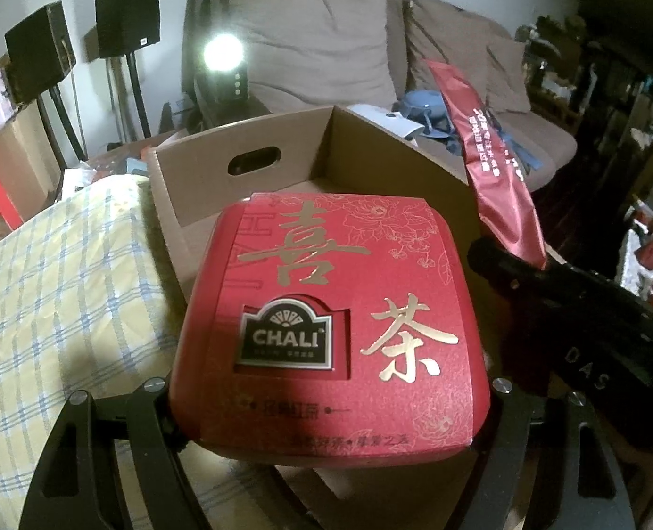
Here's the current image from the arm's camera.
Query: How do point (389,238) and point (535,217) compare, which is closer to the camera?
Result: Point (389,238), by the look of it.
Query: Taking depth into account, what's the distance between point (528,280) and point (394,470), in inches?
Result: About 6.5in.
Query: I want to know how far point (528,280) is from the camera. (Unit: inches)
Result: Somewhere near 4.2in.
Query: Would you say point (207,195) lies more than 17in from where the camera is? (yes/no)
Result: No
Query: Tell me the depth offset from point (394,470) to point (110,221). (Unit: inches)
Result: Just about 1.7in.
